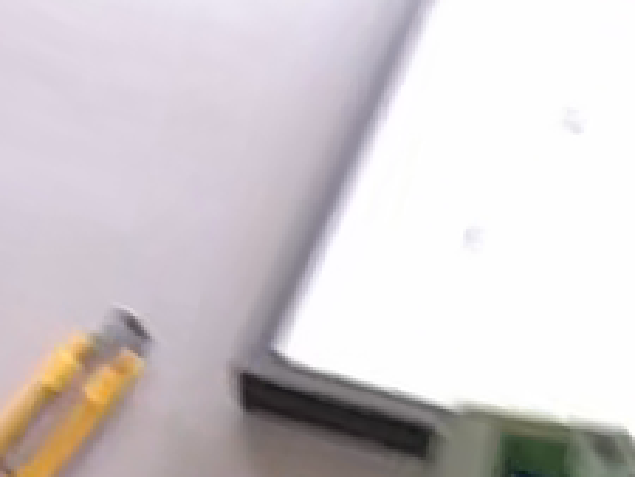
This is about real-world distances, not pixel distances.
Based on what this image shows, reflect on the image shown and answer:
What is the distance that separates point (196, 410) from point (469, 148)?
0.641ft

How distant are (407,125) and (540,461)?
0.26m

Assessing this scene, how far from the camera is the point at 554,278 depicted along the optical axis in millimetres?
810

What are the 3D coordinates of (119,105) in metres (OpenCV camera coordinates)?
(-0.109, -0.073, 0.965)

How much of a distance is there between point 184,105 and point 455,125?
171 millimetres

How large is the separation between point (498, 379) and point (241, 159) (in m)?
0.24

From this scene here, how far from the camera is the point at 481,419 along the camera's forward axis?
2.144 ft

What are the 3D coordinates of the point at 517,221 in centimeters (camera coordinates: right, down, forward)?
(9.5, -0.8, 83.2)

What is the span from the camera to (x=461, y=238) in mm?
824

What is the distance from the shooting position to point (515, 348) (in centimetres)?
78.0

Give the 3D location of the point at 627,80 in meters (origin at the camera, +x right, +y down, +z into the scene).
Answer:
(0.158, -0.080, 0.897)

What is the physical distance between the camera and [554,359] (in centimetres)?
77.7

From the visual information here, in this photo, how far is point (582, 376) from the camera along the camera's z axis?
30.35 inches

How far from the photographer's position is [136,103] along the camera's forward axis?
3.171ft

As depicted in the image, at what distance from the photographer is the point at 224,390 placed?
31.11 inches

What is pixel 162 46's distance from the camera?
988mm
